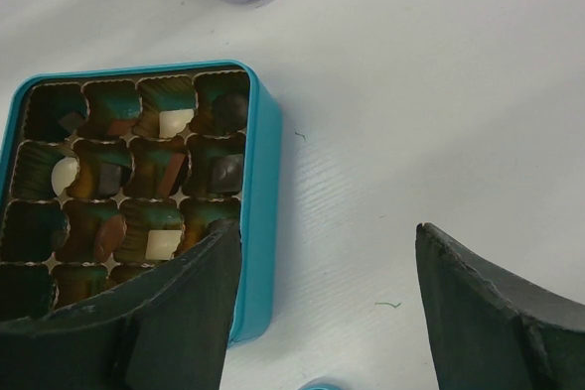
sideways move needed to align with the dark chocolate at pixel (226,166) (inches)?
Left by 3 inches

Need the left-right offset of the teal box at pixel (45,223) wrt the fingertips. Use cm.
Left by 20 centimeters

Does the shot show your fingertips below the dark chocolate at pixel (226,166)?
Yes

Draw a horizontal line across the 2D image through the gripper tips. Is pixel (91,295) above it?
No

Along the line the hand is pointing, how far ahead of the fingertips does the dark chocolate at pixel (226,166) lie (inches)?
4 inches

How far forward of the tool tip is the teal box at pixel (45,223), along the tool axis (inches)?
3 inches

